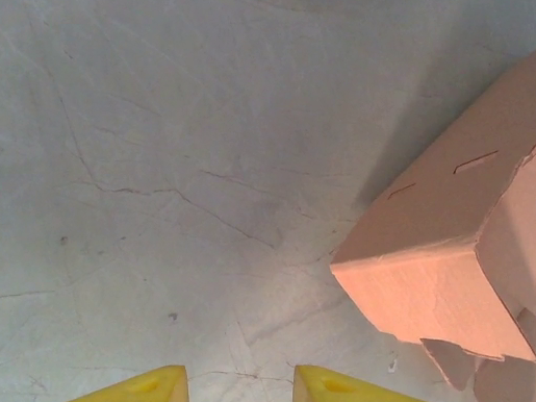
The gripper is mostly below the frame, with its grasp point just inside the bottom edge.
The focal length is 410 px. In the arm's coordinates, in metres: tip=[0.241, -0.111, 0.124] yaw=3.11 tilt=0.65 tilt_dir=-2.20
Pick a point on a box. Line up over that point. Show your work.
Box: at (457, 262)
Where the gripper would land: (150, 323)
Gap right in the picture ≈ 0.077 m
Gap up in the picture ≈ 0.028 m
Picture right, in the arm's axes = (cos(yaw), sin(yaw)) = (cos(3.11), sin(3.11)) = (-1.000, 0.032)
Picture up, in the arm's axes = (-sin(yaw), cos(yaw)) = (-0.032, -1.000)
Move = gap right × picture right + gap up × picture up = 0.077 × (-1.000, 0.032) + 0.028 × (-0.032, -1.000) = (-0.078, -0.026) m
New position = tip + move = (0.241, -0.111) + (-0.078, -0.026) = (0.163, -0.137) m
Distance to move = √((-0.078)² + (-0.026)²) = 0.082 m
Lined up to begin with (within 0.02 m)? 0.082 ≥ 0.02, so no
